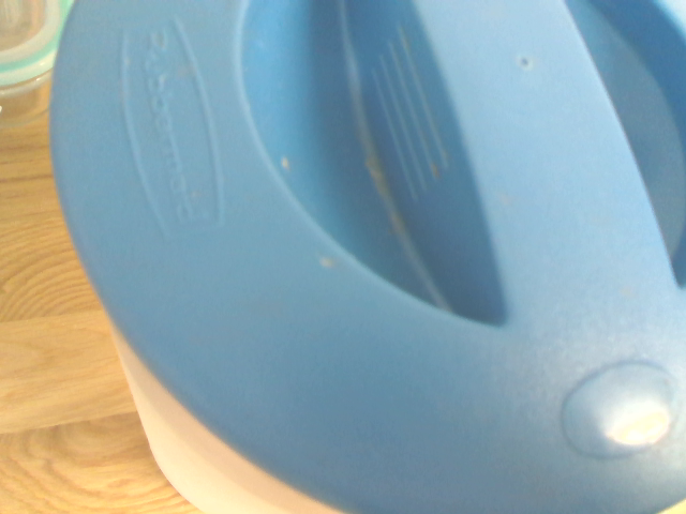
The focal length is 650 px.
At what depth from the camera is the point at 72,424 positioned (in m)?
0.295

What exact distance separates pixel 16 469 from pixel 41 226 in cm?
11.4

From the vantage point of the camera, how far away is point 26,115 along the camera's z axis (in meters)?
0.342

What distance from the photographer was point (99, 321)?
31.5cm

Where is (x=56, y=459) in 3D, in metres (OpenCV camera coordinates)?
(-0.126, 0.092, 0.288)

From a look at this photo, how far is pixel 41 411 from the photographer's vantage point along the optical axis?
293 millimetres

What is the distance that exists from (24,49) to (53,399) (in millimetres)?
159

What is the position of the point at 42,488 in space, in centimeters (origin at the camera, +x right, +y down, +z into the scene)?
(-13.0, 10.3, 28.2)

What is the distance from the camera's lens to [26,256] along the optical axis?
0.316 meters

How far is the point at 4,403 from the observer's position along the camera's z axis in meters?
0.290

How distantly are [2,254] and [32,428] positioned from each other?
0.085m

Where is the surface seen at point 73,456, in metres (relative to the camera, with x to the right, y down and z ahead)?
(-0.120, 0.091, 0.290)

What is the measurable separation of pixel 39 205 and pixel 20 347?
2.84 inches

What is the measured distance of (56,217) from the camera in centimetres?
32.7

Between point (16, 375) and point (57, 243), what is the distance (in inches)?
2.59

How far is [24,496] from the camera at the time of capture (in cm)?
27.9

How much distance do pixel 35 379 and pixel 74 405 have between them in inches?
0.82

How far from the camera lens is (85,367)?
305 mm
